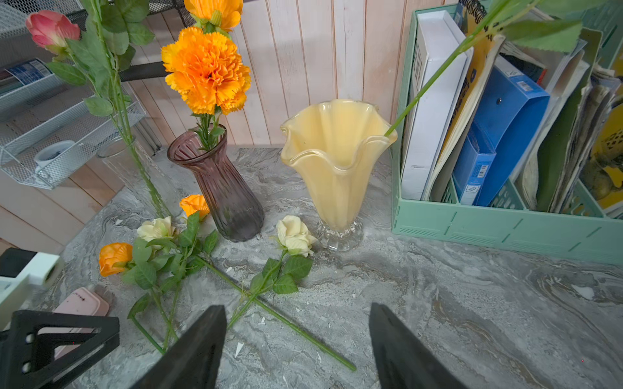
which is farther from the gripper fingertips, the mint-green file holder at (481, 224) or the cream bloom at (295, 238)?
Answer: The mint-green file holder.
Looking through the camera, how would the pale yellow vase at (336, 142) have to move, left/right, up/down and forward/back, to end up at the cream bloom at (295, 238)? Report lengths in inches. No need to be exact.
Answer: Left: 3 inches, down: 6 inches, forward: 2 inches.
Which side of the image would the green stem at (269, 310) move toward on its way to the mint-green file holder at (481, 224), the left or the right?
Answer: Right.
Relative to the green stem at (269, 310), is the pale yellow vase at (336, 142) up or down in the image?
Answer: Up.
